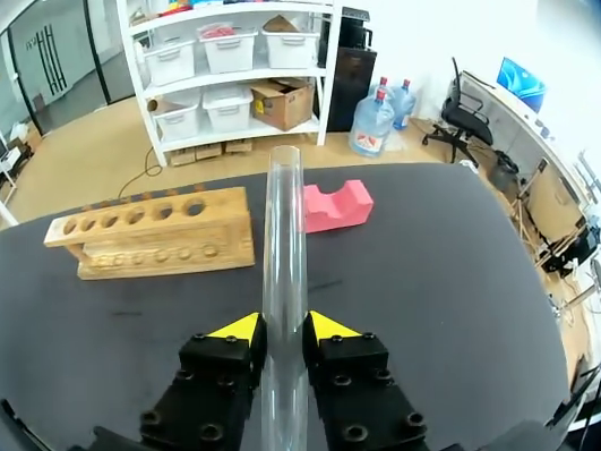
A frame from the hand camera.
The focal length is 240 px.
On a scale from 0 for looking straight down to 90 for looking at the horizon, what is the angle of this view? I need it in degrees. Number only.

37

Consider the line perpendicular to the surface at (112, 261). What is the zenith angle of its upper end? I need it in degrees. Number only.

7

